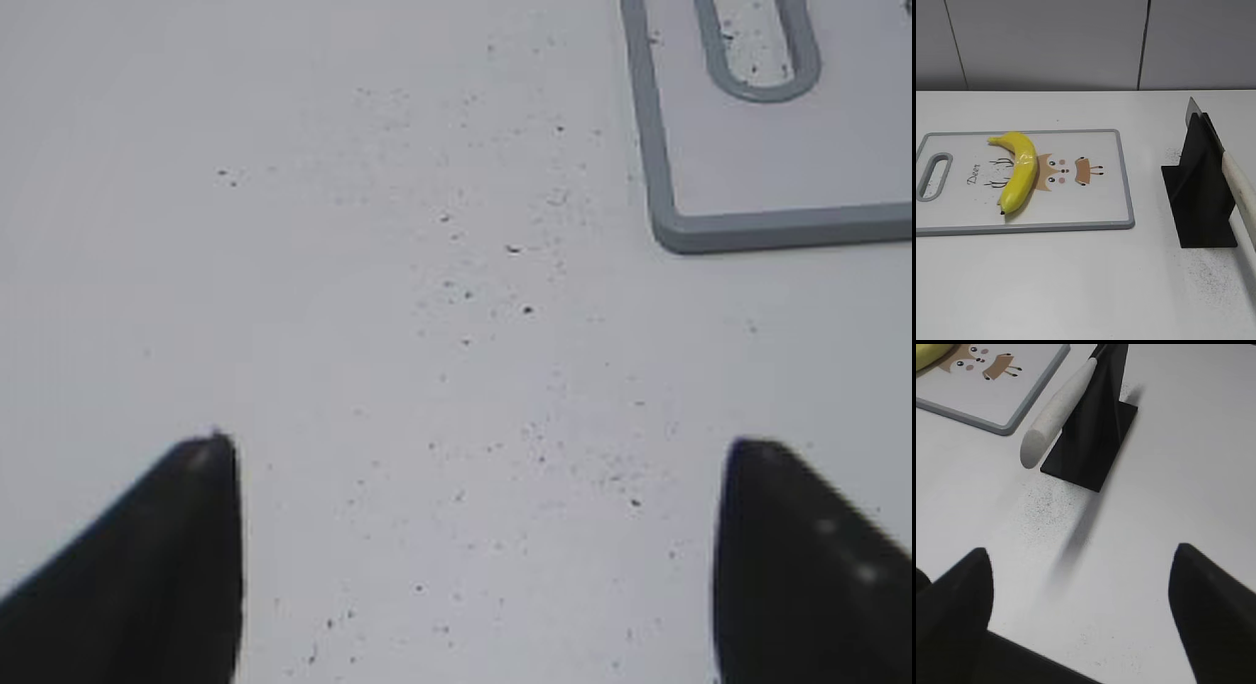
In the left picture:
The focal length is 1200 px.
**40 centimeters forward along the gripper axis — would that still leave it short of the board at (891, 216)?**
No

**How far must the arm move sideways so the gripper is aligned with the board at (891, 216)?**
5.4 inches right

